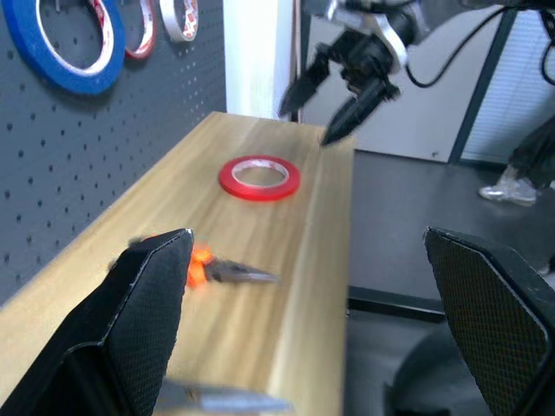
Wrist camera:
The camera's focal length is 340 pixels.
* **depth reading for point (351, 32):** 353 millimeters
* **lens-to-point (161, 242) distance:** 84 millimeters
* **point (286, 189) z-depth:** 451 millimeters
